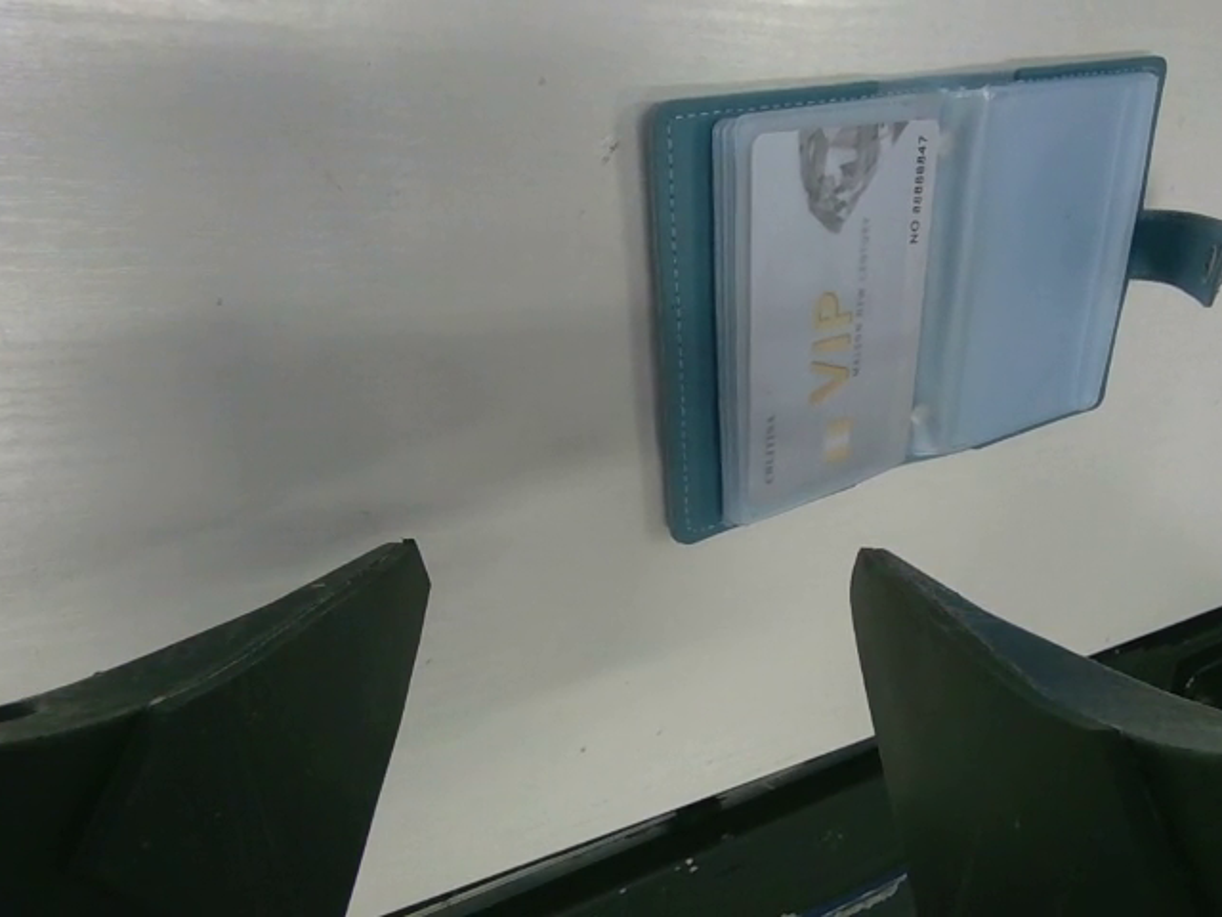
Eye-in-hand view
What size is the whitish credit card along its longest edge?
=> 8.9 cm.
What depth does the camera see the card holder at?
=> 19.7 cm.
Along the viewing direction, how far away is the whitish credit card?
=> 18.2 cm.
